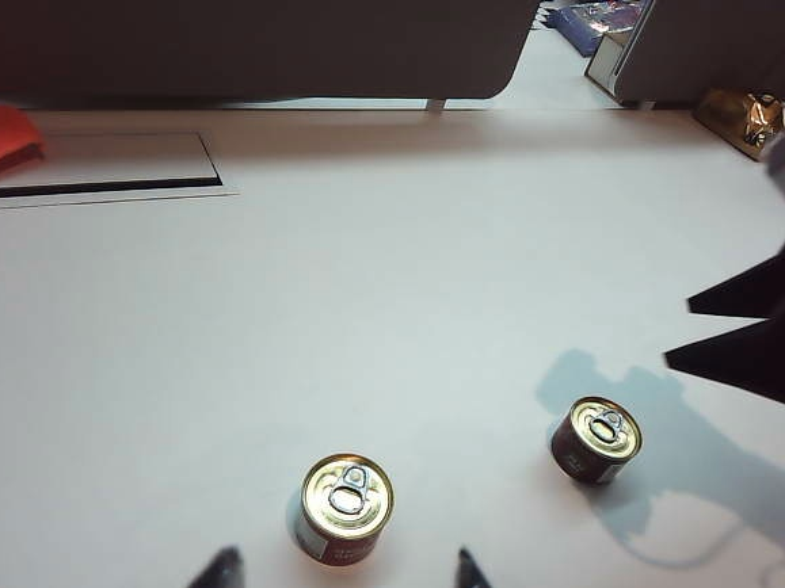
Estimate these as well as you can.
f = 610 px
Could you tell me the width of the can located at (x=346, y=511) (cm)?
5.1 centimeters
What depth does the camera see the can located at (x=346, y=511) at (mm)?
348 millimeters
